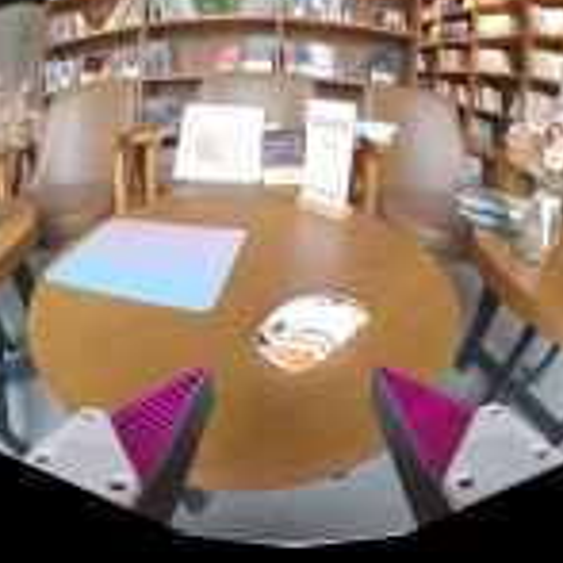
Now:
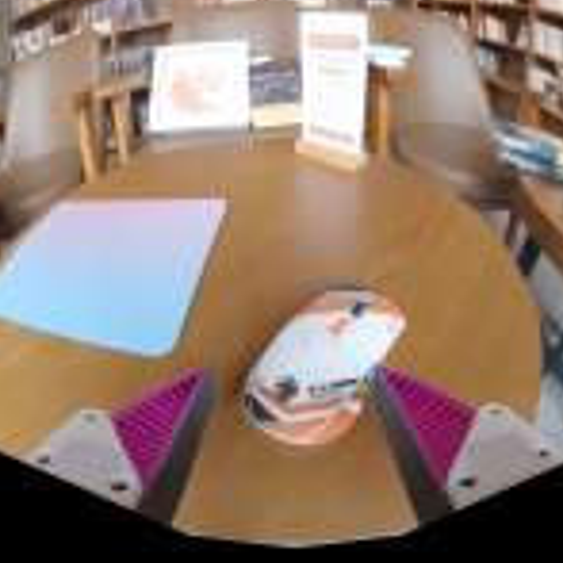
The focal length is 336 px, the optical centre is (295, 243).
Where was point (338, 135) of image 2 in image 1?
[330, 194]
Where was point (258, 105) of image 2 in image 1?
[268, 166]
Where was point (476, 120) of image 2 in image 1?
[455, 186]
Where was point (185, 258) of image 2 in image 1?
[217, 262]
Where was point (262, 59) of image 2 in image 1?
[274, 126]
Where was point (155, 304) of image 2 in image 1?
[197, 285]
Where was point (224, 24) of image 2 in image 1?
[243, 91]
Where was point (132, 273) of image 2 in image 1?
[179, 268]
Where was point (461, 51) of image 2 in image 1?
[448, 124]
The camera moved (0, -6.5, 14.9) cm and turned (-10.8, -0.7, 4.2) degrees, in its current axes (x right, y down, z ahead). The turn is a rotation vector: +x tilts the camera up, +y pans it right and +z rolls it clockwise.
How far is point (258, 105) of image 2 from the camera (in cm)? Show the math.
In image 1: (268, 166)
Lens distortion: too large to triangulate
Estimated depth ≈ 87.3 cm
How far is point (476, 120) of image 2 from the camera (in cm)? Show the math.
In image 1: (455, 186)
Lens distortion: too large to triangulate
Estimated depth ≈ 99.4 cm
